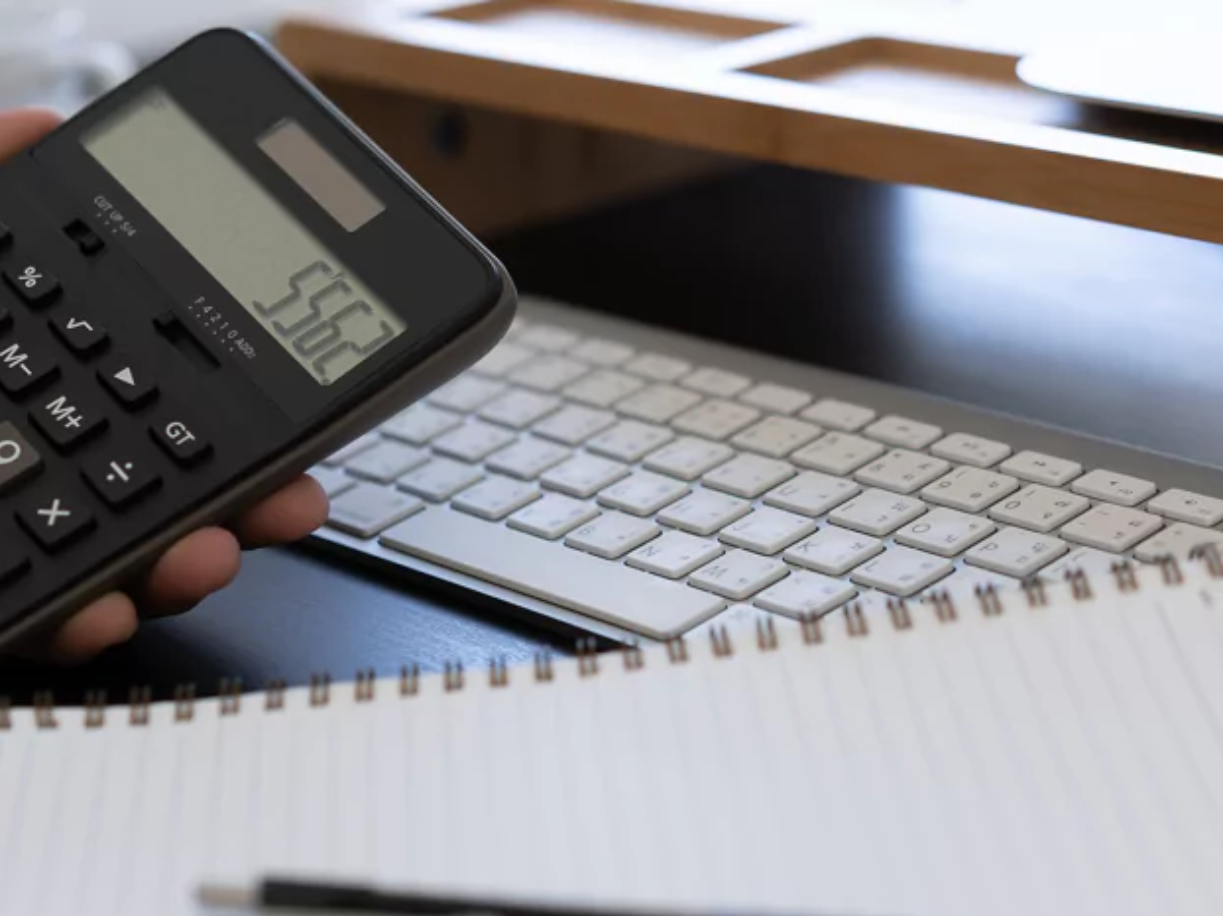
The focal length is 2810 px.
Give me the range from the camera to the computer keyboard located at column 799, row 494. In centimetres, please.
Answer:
57.8 cm
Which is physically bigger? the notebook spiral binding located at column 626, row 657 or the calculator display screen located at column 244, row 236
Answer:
the notebook spiral binding
